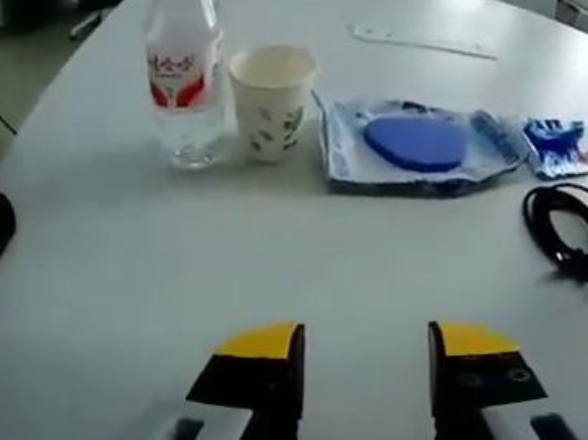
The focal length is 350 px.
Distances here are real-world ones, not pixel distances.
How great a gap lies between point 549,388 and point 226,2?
0.694 metres

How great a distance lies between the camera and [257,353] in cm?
9.7

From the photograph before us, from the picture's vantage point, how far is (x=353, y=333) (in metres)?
0.202

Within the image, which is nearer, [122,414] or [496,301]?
[122,414]

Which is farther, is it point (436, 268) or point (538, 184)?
point (538, 184)

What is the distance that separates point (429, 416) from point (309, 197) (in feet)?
0.586

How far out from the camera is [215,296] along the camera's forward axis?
0.696 ft

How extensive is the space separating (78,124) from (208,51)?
0.200 m

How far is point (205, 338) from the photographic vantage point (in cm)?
19.5

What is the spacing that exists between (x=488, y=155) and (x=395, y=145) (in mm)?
100

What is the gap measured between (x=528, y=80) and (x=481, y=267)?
0.441 metres

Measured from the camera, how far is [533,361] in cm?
18.3

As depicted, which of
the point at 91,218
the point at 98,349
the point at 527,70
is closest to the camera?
the point at 98,349

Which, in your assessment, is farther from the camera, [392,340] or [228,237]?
[228,237]

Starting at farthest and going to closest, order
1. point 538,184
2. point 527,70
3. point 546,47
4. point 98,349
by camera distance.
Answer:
point 546,47 → point 527,70 → point 538,184 → point 98,349

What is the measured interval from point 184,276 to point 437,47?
0.516 metres

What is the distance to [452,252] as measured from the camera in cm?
24.0

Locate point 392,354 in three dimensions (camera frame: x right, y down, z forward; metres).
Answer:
(0.056, 0.084, 0.193)

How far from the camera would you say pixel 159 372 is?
0.586 ft

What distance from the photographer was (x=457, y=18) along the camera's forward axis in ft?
2.011

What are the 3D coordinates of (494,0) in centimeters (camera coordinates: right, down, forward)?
(66.7, -75.8, 86.0)

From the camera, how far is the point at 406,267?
232 millimetres

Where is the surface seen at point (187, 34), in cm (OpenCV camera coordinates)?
(-7.2, -11.1, 18.6)
